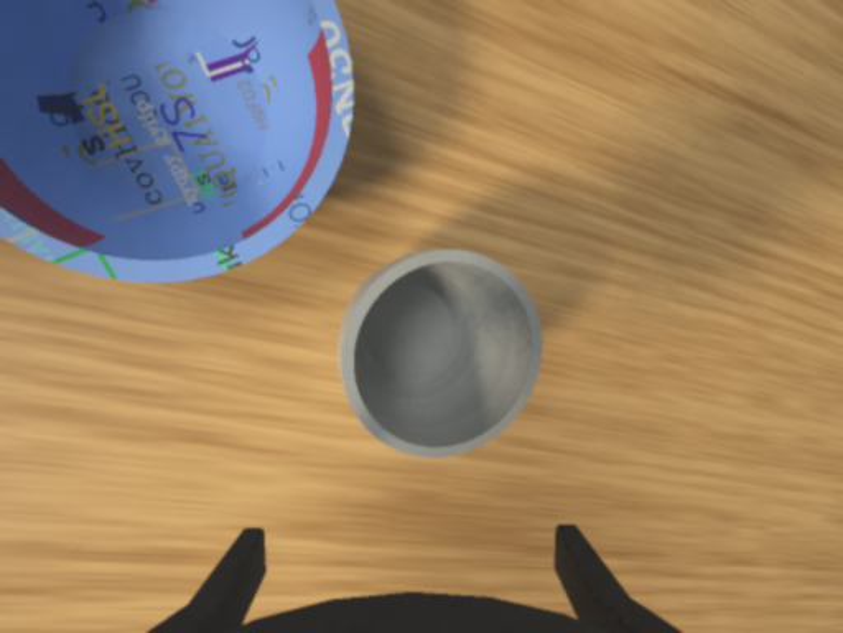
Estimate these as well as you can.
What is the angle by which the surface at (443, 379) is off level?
~67 deg
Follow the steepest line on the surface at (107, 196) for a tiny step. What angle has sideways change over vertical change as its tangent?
~41 deg
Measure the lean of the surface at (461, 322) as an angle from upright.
~25 deg
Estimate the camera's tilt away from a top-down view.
~19 deg
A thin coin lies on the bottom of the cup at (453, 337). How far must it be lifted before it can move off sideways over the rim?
~0.041 m
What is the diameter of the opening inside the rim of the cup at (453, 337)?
~0.053 m
